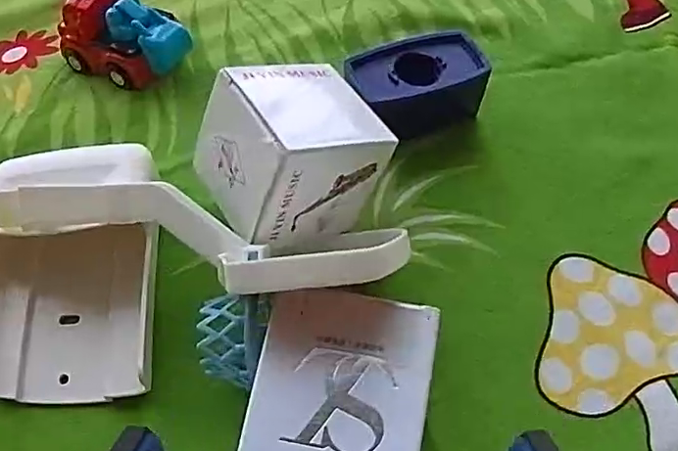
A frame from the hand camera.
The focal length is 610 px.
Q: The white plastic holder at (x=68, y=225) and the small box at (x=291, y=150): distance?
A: The estimated distance from the small box at (x=291, y=150) to the white plastic holder at (x=68, y=225) is 71 mm.
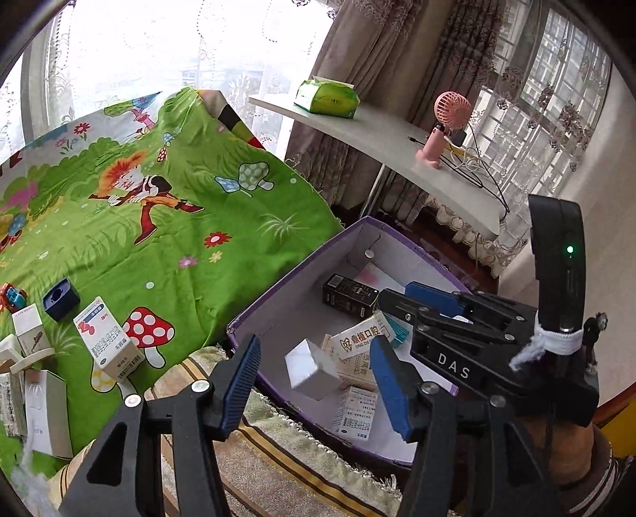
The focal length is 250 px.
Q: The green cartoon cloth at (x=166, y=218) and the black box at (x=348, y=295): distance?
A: The estimated distance from the black box at (x=348, y=295) to the green cartoon cloth at (x=166, y=218) is 296 mm.
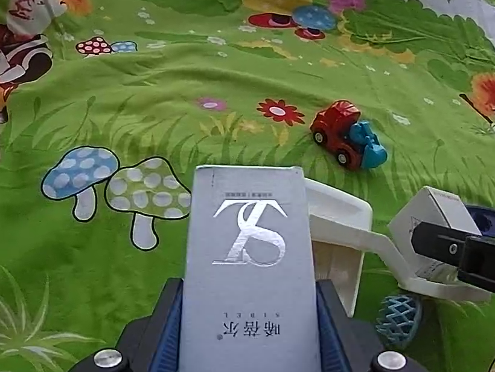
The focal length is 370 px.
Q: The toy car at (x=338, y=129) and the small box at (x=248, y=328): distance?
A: The estimated distance from the small box at (x=248, y=328) to the toy car at (x=338, y=129) is 208 mm.
